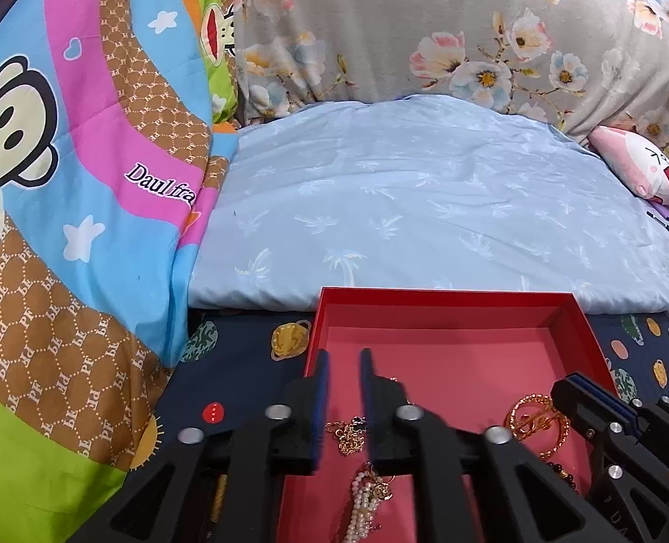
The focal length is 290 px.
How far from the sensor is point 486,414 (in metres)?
0.18

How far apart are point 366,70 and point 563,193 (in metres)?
0.69

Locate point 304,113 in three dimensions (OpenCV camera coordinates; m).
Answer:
(-0.089, -0.459, 0.745)

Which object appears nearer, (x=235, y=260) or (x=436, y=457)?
(x=436, y=457)

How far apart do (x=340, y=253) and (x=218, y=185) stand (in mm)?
244

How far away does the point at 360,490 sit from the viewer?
14.6 centimetres

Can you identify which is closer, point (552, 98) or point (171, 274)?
point (171, 274)

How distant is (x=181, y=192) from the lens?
1.096 feet

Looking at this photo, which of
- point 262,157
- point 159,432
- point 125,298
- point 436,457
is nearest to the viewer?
point 436,457

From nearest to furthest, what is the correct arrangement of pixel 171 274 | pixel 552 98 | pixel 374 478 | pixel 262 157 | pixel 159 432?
pixel 374 478, pixel 159 432, pixel 171 274, pixel 262 157, pixel 552 98

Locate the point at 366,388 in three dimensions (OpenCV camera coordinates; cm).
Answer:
(1.1, 3.9, 9.0)

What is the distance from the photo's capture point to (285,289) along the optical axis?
10.14 inches

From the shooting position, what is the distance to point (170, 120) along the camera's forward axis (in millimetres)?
377

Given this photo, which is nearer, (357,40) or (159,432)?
(159,432)

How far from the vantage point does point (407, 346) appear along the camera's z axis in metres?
0.24

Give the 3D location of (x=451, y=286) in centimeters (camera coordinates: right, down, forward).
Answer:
(10.7, 1.3, 25.0)

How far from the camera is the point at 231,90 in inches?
25.02

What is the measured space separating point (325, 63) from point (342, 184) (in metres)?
0.65

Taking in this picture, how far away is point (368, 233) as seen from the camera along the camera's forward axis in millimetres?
313

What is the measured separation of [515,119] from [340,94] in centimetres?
60.9

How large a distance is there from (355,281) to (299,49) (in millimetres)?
853

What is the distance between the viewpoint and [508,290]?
0.24 m

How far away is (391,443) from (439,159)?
0.53 m
